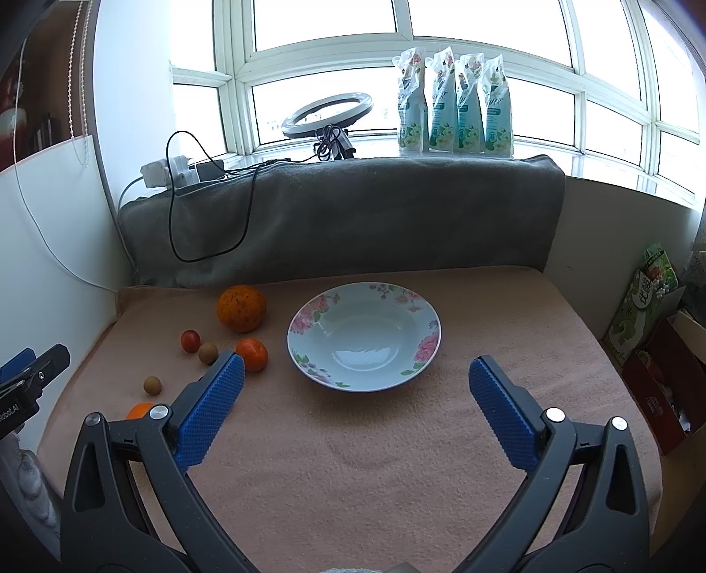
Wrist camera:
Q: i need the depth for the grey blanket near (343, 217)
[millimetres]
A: 372 millimetres
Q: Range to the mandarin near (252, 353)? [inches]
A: 11.4 inches
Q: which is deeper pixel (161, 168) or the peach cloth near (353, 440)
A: pixel (161, 168)
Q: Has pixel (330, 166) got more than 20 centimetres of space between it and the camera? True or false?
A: true
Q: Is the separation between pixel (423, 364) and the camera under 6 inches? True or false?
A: false
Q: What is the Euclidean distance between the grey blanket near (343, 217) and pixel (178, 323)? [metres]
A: 0.327 metres
